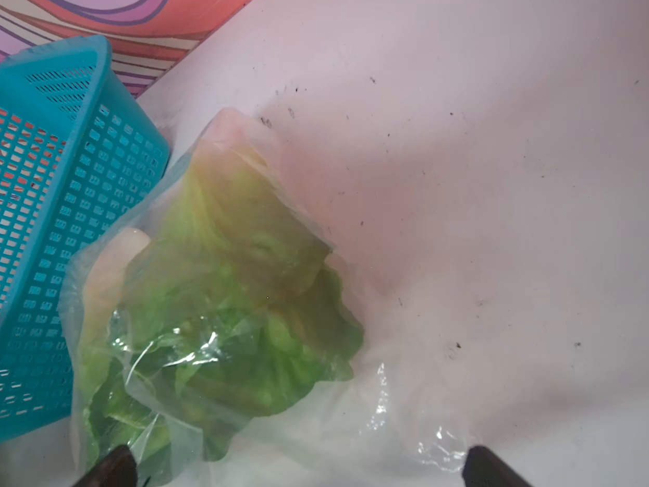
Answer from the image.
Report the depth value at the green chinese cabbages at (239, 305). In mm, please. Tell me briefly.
About 166mm from the camera.
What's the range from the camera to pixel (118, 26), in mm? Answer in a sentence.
It's 406mm away.
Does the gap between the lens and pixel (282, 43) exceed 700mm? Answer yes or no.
No.
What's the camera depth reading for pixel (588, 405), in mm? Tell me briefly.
Approximately 175mm.
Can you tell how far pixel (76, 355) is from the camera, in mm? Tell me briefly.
Somewhere near 230mm.
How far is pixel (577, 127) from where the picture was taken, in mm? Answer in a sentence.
I'd say 216mm.
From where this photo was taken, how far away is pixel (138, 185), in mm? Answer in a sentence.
I'd say 342mm.
